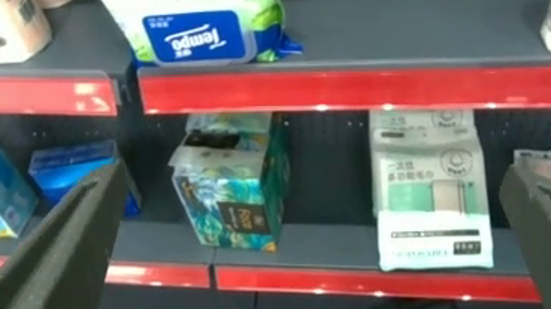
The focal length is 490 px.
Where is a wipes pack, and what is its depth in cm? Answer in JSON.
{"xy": [199, 14], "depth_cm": 45.5}
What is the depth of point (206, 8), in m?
0.449
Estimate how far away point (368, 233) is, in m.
0.821
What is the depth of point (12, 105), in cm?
53.6
